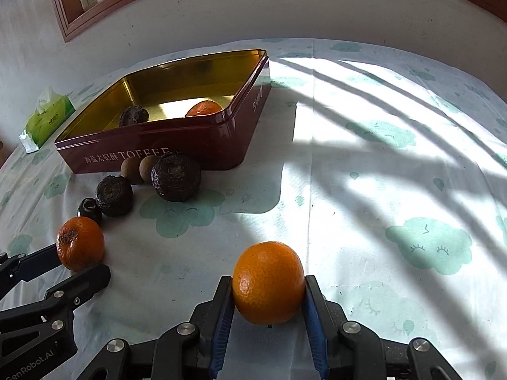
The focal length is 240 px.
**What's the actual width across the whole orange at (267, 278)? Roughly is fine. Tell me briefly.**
3 centimeters wide.

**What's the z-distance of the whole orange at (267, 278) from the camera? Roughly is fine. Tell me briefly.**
About 10 centimeters from the camera.

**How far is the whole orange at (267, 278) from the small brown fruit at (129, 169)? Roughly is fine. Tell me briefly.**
My estimate is 15 centimeters.

